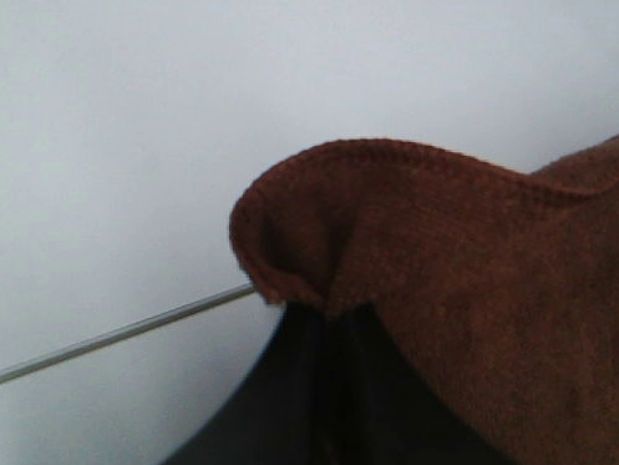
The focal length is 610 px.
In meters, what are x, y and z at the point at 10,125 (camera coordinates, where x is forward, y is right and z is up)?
(0.258, -0.124, 0.045)

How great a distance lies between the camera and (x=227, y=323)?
0.23m

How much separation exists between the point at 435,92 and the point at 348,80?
0.04 meters

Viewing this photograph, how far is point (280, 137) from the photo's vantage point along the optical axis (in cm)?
26.5

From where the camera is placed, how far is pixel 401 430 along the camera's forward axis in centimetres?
7.6

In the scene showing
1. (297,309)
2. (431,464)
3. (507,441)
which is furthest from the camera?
(507,441)

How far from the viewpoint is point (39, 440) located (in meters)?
0.20

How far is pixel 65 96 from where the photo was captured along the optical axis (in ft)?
0.88

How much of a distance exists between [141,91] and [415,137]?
12.4cm

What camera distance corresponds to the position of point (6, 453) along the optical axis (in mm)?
203

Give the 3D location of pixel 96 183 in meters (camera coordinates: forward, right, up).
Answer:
(0.248, -0.085, 0.020)

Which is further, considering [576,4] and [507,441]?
[576,4]

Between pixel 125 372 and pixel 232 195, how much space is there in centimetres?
7.7

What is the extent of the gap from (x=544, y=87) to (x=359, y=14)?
0.10 m

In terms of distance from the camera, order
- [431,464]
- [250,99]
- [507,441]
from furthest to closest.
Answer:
[250,99] → [507,441] → [431,464]

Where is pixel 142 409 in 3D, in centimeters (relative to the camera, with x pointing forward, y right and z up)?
(21.2, -5.5, -5.8)

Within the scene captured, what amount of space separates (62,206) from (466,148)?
17.0cm

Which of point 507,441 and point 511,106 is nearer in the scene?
point 507,441

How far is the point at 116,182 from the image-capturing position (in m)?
0.25

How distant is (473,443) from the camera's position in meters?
0.07

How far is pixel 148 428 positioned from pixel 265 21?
19.2 cm

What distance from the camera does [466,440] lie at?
0.245ft

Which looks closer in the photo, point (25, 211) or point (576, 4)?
point (25, 211)
